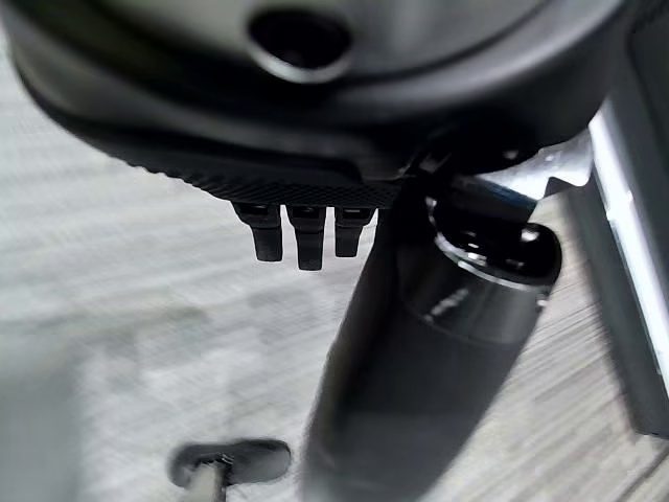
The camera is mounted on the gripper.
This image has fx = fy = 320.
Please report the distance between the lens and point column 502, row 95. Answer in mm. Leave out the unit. 51
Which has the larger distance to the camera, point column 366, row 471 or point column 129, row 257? point column 129, row 257
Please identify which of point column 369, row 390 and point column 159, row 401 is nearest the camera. point column 369, row 390
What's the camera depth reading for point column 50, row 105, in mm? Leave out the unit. 52
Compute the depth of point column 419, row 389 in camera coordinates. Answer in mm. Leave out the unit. 82
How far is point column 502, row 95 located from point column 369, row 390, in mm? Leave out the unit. 76
